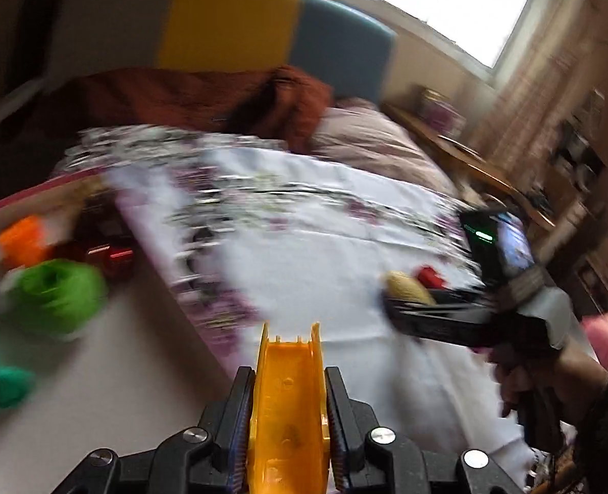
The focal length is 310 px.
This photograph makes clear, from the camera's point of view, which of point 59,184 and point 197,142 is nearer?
point 59,184

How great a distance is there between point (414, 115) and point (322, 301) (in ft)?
4.571

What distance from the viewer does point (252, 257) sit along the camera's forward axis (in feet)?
0.941

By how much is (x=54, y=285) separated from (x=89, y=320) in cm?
3.5

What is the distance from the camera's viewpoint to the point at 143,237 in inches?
8.67

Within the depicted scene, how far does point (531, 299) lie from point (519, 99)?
5.518ft

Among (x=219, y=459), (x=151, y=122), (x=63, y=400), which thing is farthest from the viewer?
(x=151, y=122)

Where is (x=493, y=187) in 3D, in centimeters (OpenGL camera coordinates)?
(80.6, 28.0, -115.2)

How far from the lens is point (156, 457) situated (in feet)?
0.187

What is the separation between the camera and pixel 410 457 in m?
0.061

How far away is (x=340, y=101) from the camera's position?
952 mm

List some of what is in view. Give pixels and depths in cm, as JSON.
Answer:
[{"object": "pink-edged white tray", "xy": [91, 385], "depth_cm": 15.0}]

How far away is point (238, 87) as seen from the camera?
2.218 ft

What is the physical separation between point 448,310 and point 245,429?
0.206 metres

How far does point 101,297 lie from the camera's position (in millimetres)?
198

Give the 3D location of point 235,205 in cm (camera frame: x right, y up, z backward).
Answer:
(-7.5, 4.6, -33.9)

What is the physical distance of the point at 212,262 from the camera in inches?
10.47

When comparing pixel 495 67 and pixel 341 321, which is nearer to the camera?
pixel 341 321
